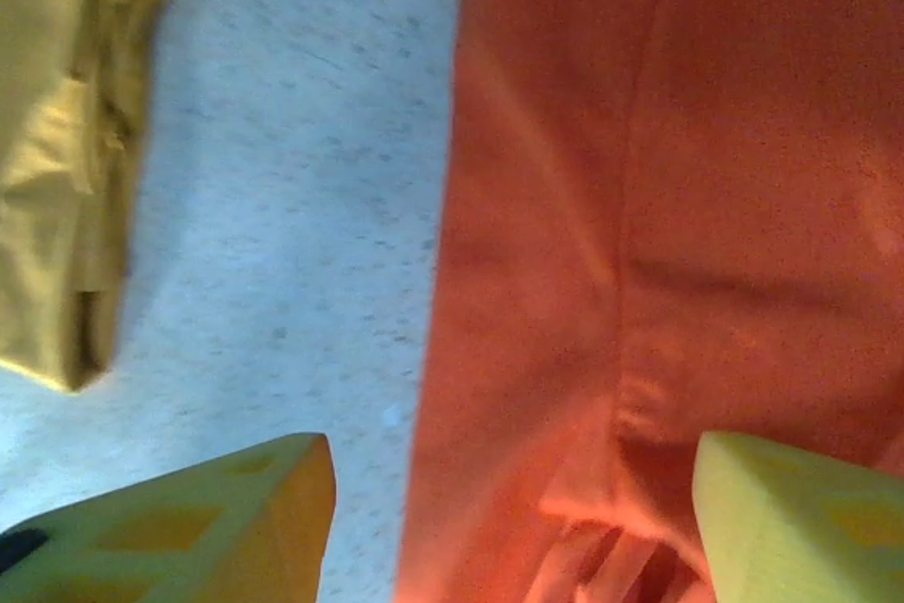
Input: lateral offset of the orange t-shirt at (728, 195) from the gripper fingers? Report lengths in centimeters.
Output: 6.2 cm right
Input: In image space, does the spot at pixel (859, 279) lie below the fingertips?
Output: no
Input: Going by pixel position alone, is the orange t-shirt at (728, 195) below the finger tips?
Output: no
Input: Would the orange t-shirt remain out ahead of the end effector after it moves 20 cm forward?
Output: no
